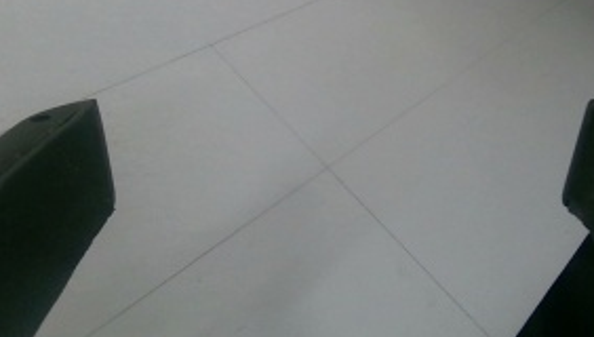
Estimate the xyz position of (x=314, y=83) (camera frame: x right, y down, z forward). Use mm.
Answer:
(10, -46, 245)

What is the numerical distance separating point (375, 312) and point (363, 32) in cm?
16.8

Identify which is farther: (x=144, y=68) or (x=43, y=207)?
(x=144, y=68)

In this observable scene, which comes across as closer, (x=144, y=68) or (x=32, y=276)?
(x=32, y=276)

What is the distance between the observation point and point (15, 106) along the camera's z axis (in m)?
0.201

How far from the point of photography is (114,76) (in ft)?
0.723

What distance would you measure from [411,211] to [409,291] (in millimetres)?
39

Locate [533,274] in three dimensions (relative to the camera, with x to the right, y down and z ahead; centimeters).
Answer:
(11.1, 5.0, 21.1)

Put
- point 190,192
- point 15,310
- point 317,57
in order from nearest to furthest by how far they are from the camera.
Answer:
point 15,310 → point 190,192 → point 317,57

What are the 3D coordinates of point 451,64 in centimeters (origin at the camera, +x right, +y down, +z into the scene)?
(9.5, -6.4, 27.7)

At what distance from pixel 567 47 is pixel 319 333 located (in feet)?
0.894

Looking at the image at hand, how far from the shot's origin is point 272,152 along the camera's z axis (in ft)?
0.709

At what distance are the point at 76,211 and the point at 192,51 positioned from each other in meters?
0.175

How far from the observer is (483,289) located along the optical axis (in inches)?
7.92

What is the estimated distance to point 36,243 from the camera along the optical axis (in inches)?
2.68

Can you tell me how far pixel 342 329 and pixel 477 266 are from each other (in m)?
0.073

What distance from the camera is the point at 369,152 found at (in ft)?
0.749

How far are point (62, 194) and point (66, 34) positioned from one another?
0.608 ft

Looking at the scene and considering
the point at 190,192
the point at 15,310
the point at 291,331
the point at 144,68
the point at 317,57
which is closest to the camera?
the point at 15,310

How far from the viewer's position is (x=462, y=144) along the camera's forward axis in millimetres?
245

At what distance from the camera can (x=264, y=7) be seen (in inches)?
10.58

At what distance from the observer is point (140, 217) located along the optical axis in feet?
0.611
